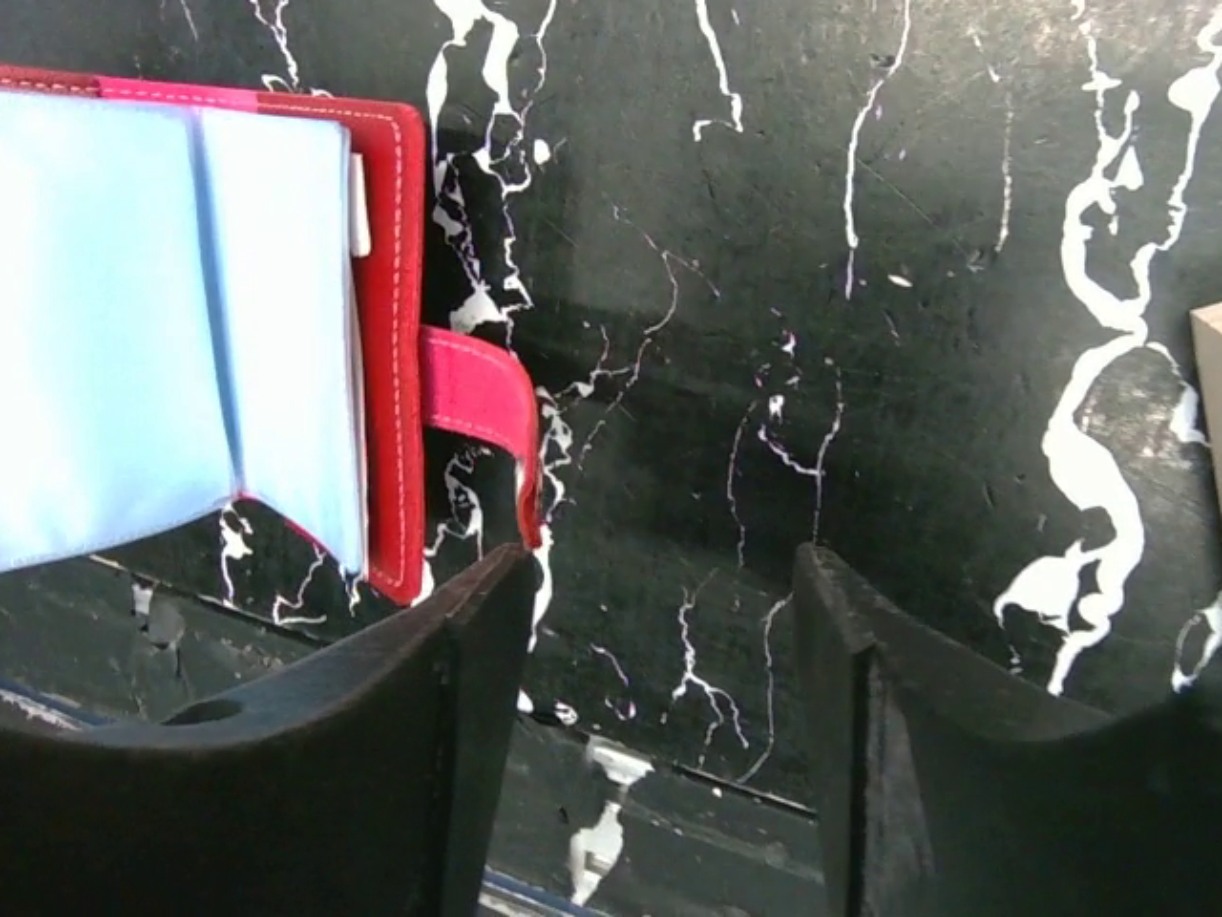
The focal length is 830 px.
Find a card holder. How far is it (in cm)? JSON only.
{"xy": [136, 316], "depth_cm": 17.5}
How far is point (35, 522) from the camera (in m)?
0.177
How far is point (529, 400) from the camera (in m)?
0.160
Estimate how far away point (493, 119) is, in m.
0.175
